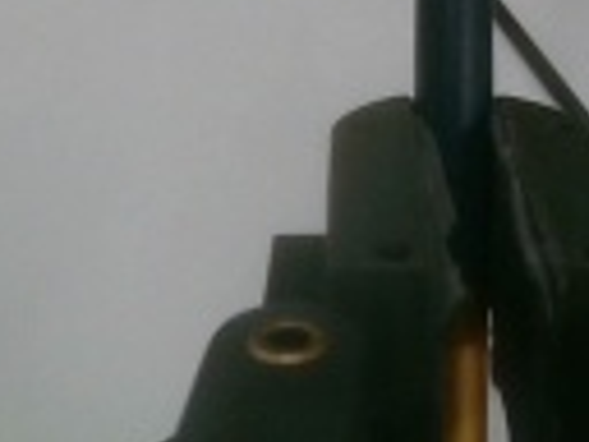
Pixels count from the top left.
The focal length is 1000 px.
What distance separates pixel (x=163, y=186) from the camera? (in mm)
273 mm
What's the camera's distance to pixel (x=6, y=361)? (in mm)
239 mm
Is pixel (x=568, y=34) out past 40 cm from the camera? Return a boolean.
false
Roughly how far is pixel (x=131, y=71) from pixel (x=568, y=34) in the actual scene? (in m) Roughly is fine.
0.15 m
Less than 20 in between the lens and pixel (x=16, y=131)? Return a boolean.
true
